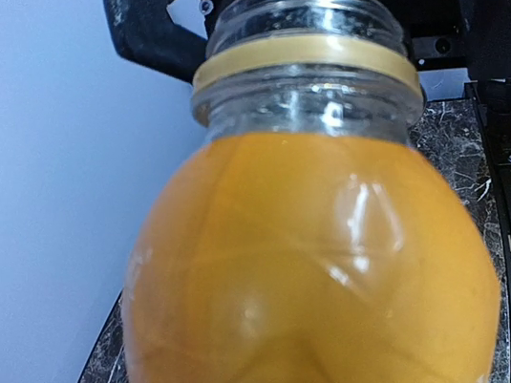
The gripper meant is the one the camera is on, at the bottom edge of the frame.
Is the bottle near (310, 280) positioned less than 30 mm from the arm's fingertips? no
